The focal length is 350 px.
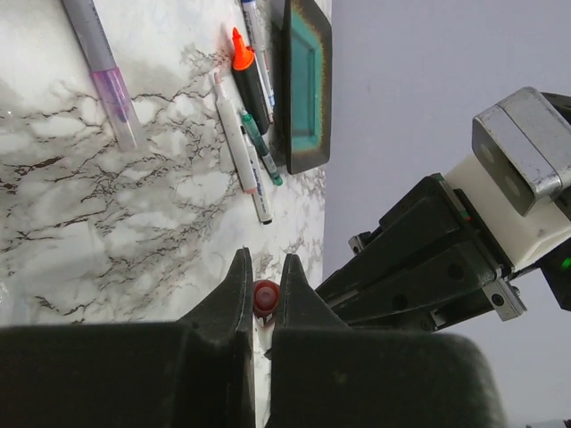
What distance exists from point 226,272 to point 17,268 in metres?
0.18

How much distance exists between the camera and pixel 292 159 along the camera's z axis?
1.299ft

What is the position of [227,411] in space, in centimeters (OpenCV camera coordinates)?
(-1.1, 3.4, 6.1)

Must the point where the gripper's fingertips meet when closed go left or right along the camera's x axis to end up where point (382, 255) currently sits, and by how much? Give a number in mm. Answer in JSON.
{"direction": "right", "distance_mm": 57}

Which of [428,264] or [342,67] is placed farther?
[342,67]

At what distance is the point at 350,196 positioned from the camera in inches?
28.40

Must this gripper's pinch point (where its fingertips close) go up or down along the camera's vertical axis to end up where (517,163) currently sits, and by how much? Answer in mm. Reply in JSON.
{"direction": "up", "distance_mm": 39}

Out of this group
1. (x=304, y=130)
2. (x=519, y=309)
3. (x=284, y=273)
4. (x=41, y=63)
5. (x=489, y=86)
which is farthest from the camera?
(x=489, y=86)

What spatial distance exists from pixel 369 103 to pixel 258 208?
17.63 inches

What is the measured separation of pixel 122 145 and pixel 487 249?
0.610ft

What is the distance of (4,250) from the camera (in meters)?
0.13

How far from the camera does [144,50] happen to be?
0.630 ft

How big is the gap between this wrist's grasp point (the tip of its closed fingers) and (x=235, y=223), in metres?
0.17

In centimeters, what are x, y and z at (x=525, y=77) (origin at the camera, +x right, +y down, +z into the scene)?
(42.5, -25.2, 61.7)

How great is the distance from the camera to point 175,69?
0.718ft

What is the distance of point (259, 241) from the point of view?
372mm

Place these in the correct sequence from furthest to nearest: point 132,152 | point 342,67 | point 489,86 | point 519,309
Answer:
point 342,67
point 489,86
point 132,152
point 519,309

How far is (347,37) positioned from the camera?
2.293ft

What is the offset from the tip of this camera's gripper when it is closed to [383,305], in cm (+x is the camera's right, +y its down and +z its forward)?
(5.6, 2.7, 3.2)

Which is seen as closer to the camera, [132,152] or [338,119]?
[132,152]

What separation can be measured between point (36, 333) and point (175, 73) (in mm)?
217

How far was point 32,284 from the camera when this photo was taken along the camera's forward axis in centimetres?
14.0

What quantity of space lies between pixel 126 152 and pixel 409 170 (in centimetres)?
60.2

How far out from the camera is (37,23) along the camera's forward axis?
0.14m

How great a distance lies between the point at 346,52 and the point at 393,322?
0.64 metres

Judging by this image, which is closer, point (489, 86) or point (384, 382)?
point (384, 382)

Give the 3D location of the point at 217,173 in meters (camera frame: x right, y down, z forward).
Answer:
(-0.056, -0.036, 0.279)
